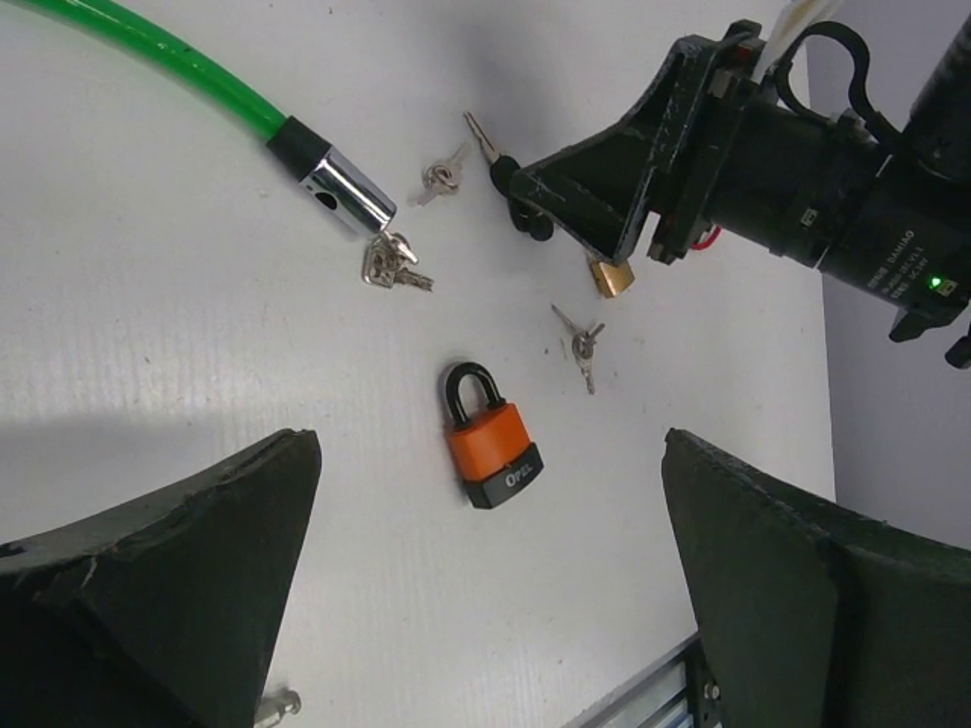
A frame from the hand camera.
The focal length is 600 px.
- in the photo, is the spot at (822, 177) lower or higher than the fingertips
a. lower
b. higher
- b
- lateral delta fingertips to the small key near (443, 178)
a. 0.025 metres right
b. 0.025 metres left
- b
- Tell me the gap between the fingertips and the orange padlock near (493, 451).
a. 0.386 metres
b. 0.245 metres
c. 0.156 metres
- c
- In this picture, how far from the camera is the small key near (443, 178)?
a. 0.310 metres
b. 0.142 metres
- a
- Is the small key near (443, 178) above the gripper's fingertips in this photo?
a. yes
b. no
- a
